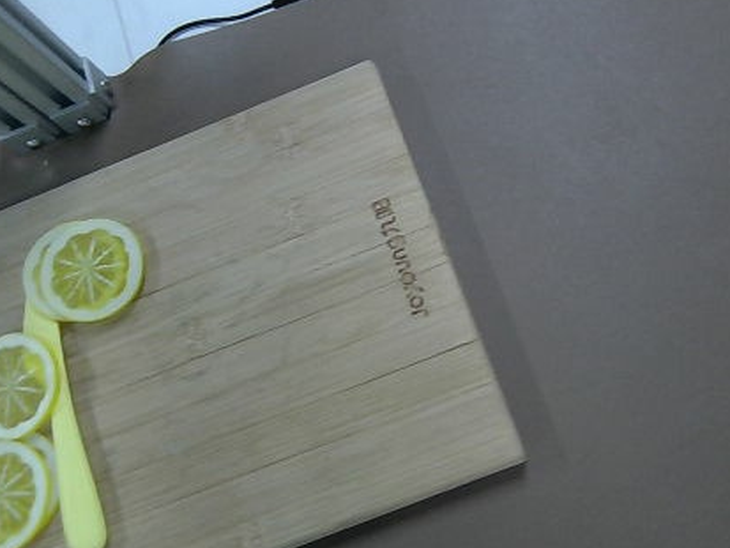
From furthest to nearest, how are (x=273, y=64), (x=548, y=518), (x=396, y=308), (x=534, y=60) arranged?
1. (x=273, y=64)
2. (x=534, y=60)
3. (x=396, y=308)
4. (x=548, y=518)

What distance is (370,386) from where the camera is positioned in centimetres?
41.8

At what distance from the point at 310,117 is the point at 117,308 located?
0.149 meters

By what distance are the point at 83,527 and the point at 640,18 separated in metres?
0.406

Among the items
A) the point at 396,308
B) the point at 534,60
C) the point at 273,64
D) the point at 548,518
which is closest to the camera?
the point at 548,518

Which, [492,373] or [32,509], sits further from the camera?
[32,509]

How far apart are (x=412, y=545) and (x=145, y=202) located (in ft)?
0.793

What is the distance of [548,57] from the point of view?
1.515 feet

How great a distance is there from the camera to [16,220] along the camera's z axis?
0.496 metres

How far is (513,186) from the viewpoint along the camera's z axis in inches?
17.55

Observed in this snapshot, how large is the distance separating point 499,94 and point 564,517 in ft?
0.766

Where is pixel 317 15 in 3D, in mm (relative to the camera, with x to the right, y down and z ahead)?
(-29, -158, 506)

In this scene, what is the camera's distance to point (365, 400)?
0.416 metres

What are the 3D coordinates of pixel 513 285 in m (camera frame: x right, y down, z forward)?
(0.079, 0.006, 0.430)

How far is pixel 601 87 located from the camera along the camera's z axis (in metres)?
0.449

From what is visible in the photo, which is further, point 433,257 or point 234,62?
point 234,62

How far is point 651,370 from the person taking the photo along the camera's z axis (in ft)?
1.314

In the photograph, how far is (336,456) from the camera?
41.2cm

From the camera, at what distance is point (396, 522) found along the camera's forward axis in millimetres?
411

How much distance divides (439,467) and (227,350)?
13.0 cm

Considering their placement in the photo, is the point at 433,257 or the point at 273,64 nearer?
the point at 433,257

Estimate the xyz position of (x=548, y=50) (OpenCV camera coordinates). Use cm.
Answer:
(10.5, -12.8, 46.3)

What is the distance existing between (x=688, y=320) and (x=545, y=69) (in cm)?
16.3
